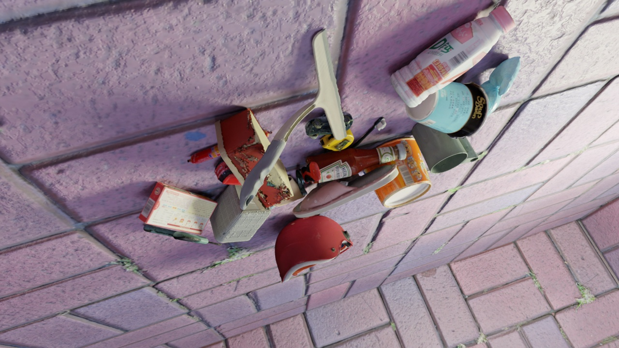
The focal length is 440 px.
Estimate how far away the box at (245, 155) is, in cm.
73.7
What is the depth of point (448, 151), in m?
0.92
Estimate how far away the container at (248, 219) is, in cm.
94.6
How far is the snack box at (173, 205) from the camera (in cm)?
87.1
